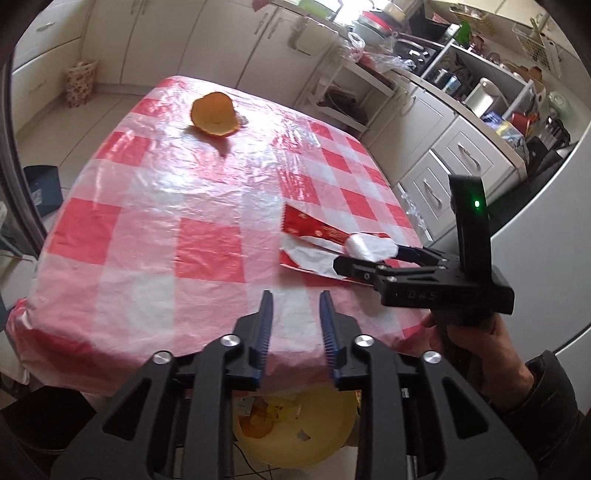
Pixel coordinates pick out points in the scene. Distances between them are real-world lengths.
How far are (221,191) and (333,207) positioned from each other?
0.152 m

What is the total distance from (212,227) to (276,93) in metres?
1.289

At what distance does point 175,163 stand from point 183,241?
0.336 feet

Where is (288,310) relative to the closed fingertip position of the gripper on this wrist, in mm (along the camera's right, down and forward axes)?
(-4, 21, 46)

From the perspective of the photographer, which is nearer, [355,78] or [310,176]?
[310,176]

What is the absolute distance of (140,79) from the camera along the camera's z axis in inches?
33.52

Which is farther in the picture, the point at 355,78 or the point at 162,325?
the point at 355,78

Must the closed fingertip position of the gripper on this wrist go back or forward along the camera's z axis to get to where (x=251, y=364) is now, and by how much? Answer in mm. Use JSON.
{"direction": "back", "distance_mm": 58}

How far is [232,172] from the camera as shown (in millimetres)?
247

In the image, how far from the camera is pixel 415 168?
87.7 centimetres

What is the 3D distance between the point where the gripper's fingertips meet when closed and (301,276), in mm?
75

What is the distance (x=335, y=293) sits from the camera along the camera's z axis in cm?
21.1

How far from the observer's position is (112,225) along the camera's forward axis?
0.452 ft

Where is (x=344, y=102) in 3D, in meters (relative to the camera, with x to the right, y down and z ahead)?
(0.289, -0.790, 1.106)

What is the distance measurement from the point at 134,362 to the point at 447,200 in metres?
0.960

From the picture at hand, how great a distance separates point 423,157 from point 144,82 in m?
1.555

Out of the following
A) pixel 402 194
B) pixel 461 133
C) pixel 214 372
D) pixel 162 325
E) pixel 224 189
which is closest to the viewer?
pixel 214 372

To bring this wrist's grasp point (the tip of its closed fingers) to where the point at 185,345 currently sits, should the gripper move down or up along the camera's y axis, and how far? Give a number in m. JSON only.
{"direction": "down", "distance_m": 0.032}

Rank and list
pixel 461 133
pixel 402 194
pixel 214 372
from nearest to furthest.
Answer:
pixel 214 372 < pixel 461 133 < pixel 402 194

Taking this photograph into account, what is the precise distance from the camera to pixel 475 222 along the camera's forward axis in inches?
5.18

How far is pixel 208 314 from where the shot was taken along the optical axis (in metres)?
0.142

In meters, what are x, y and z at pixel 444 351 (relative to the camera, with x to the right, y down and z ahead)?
(0.146, 0.108, 0.166)

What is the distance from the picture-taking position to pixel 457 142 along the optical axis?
0.678m

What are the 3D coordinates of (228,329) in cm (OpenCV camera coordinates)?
(-4.4, 6.1, 14.3)

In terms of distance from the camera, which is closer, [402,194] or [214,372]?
[214,372]

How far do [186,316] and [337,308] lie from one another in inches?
5.17

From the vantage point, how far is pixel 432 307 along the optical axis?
0.138 m
